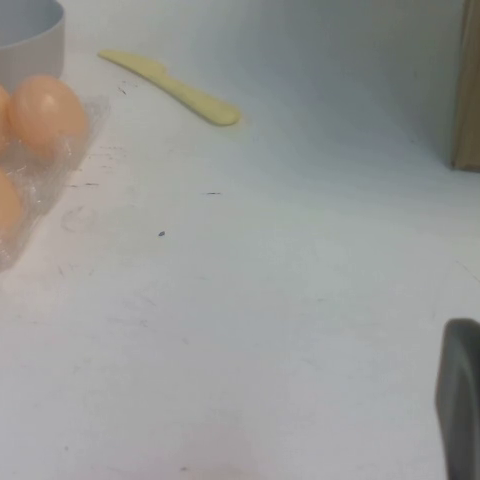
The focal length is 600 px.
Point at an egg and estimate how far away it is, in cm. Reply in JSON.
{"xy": [47, 115], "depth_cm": 37.5}
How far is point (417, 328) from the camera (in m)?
0.285
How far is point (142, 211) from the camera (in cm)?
35.9
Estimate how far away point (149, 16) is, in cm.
59.3
